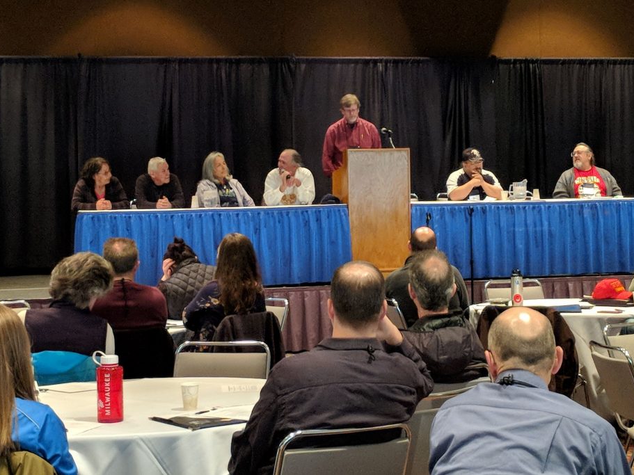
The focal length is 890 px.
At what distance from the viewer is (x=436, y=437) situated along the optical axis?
2.05 meters

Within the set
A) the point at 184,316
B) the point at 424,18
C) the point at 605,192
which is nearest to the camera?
the point at 184,316

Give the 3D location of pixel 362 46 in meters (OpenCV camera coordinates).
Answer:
(0.60, -2.52, 11.70)

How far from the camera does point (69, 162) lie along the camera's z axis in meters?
10.8

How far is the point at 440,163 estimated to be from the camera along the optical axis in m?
11.6

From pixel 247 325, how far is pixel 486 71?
7996 millimetres

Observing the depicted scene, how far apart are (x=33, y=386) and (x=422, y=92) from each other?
31.5 ft

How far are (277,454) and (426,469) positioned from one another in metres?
0.90

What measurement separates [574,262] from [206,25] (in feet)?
18.6

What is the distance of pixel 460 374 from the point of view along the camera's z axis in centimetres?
344

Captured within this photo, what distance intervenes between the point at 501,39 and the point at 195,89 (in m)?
4.21

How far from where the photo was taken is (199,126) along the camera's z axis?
435 inches

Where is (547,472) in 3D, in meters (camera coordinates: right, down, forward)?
(0.49, 0.50, 1.89)

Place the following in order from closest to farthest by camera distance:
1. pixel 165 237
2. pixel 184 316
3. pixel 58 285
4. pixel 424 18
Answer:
pixel 58 285 → pixel 184 316 → pixel 165 237 → pixel 424 18

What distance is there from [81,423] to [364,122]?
21.6 feet

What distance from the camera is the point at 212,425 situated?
287 cm

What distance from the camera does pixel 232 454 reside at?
266cm

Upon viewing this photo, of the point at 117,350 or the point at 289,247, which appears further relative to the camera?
the point at 289,247

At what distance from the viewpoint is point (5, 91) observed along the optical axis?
1063cm

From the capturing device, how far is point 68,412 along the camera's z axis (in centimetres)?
309

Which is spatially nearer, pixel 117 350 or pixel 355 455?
pixel 355 455

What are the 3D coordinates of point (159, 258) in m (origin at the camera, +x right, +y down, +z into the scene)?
(-1.35, 0.18, 7.60)

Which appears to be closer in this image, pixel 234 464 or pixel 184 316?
pixel 234 464
